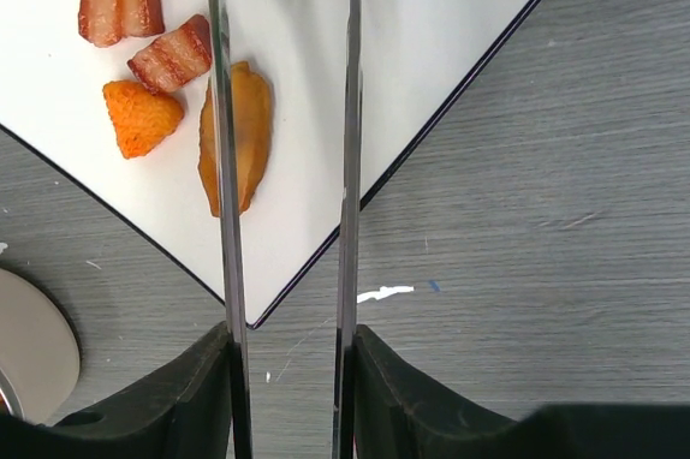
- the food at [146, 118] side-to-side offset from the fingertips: left by 65 mm
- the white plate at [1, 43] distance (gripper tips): 195 mm
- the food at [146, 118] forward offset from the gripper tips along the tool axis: 103 mm
